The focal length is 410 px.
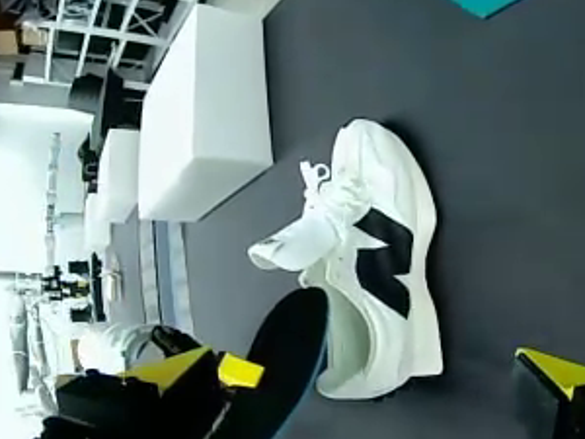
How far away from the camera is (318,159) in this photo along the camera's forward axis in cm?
56.2

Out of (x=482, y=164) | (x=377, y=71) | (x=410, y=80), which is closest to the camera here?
(x=482, y=164)

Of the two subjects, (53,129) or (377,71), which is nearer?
(377,71)

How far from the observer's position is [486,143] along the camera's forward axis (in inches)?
13.51

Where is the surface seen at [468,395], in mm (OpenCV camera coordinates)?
(167, 176, 350)

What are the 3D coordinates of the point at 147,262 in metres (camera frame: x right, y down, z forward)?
(-0.546, 0.159, 1.457)

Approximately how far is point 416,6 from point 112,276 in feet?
6.753

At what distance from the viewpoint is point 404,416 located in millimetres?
420

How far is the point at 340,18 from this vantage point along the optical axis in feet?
1.747

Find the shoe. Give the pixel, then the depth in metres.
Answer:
(375, 239), 0.377 metres

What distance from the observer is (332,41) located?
54.4cm

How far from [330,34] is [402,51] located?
15.7 centimetres

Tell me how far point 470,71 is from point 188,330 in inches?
36.72

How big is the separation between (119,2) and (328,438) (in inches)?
176.96

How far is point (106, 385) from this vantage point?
0.247 ft

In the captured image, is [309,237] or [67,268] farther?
[67,268]

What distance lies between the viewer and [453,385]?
366mm

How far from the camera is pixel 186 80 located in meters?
0.644
